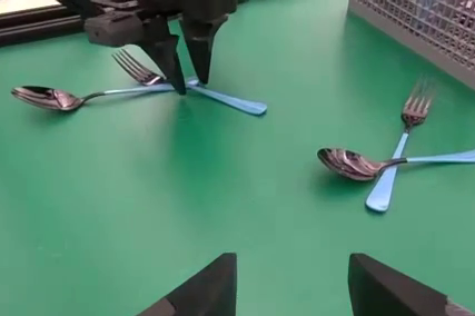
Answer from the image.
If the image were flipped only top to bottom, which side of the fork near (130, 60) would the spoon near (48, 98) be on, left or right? left
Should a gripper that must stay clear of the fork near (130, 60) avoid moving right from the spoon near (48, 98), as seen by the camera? yes
